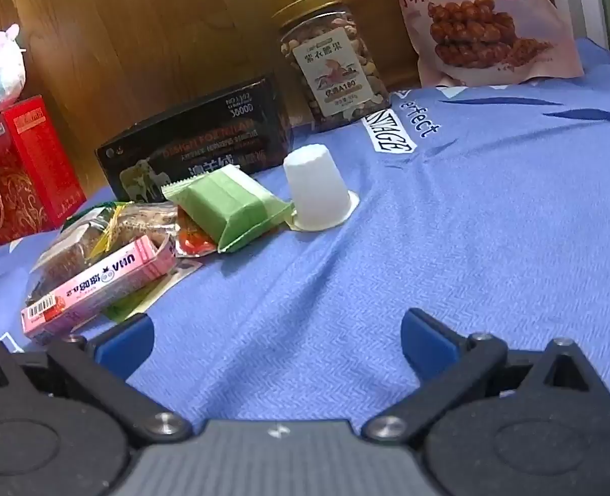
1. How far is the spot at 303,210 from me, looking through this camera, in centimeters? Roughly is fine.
Depth: 22 centimeters.
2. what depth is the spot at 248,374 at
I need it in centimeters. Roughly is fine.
I'd estimate 14 centimeters.
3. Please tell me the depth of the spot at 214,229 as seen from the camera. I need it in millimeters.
That's 230 millimeters.
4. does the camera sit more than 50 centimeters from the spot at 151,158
no
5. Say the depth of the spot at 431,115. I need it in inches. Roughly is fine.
Roughly 12 inches from the viewpoint.
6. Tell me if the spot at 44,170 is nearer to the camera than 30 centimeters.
no
